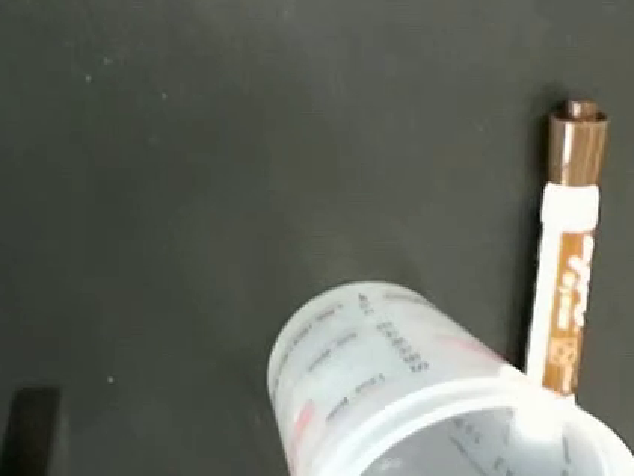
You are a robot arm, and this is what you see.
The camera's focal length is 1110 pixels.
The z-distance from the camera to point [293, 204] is 37.4 centimeters.
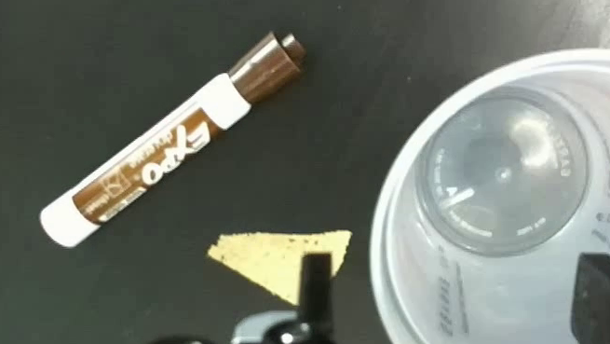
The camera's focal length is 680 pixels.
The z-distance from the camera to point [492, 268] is 24.6 centimeters.
